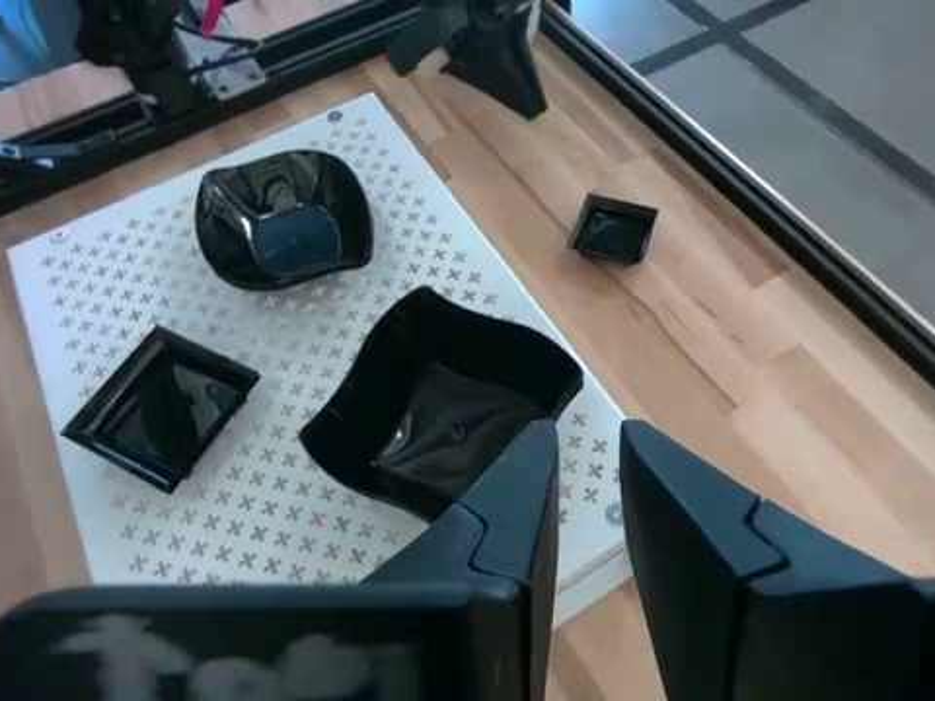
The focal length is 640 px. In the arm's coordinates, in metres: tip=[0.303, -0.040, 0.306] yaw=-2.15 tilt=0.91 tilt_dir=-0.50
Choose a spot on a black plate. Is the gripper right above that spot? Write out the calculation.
Black plate: at (283, 215)
Where the gripper would land: (607, 648)
Gap right in the image ≈ -0.154 m
Gap up in the image ≈ 0.181 m
Image right, in the arm's axes = (cos(yaw), sin(yaw)) = (cos(-2.15), sin(-2.15)) = (-0.547, -0.837)
Image up, in the arm's axes = (-sin(yaw), cos(yaw)) = (0.837, -0.547)
Move = gap right × image right + gap up × image up = -0.154 × (-0.547, -0.837) + 0.181 × (0.837, -0.547) = (0.236, 0.030) m
Goal = tip + move = (0.303, -0.040) + (0.236, 0.030) = (0.539, -0.010) m
Distance to move = √(0.236² + 0.030²) = 0.238 m
Lined up (within 0.02 m)? 0.238 ≥ 0.02, so no
